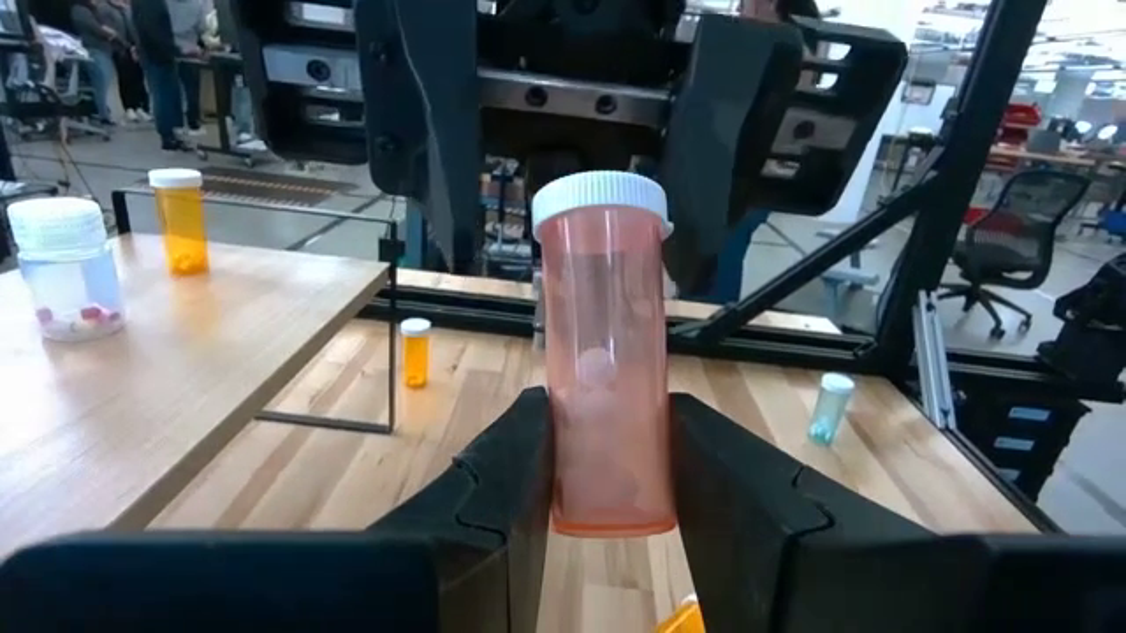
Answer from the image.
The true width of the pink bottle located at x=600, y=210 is 2.1 cm.
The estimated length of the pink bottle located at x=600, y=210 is 6.4 cm.
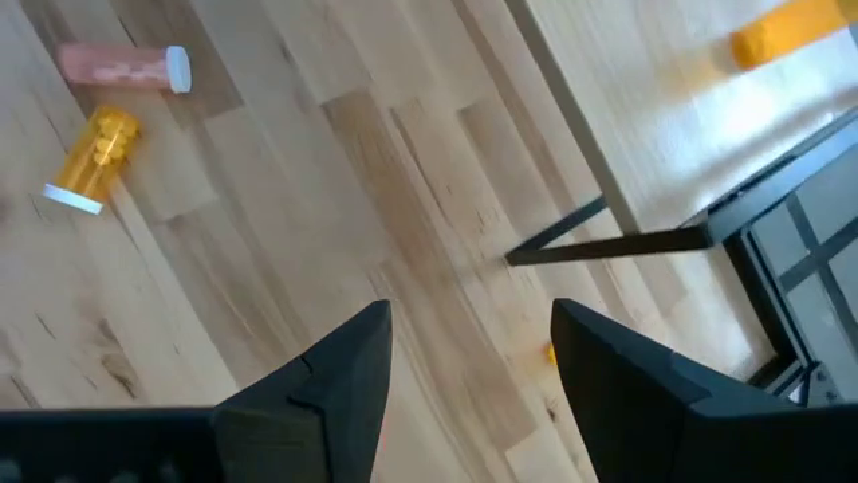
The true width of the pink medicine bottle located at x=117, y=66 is 2.4 cm.
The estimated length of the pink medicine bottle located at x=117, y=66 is 7.5 cm.
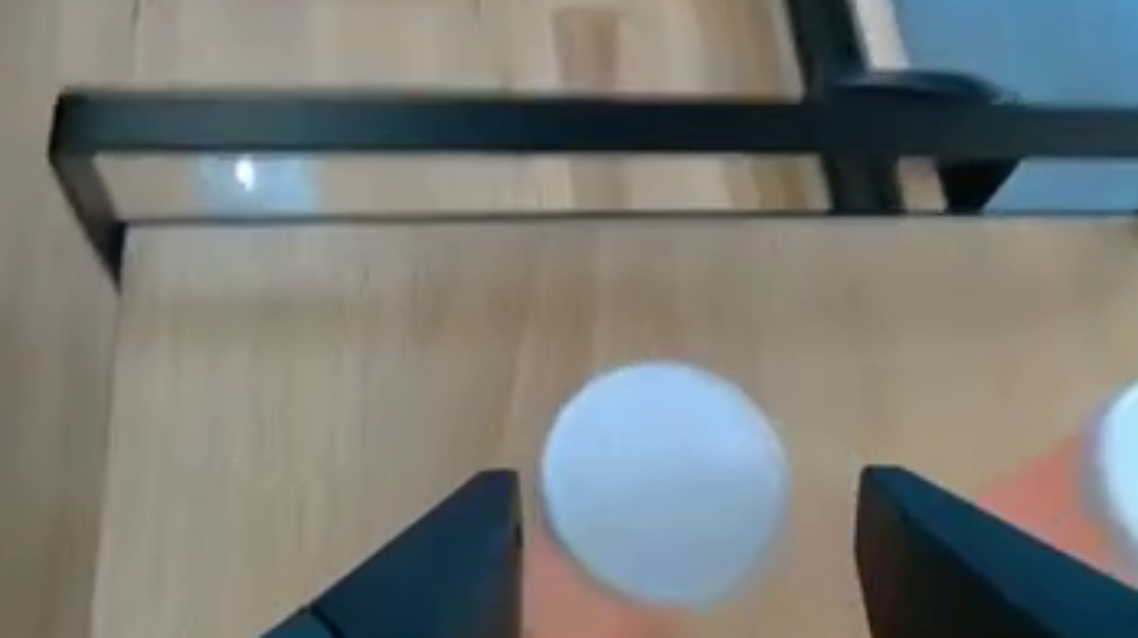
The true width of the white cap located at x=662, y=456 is 2.5 cm.
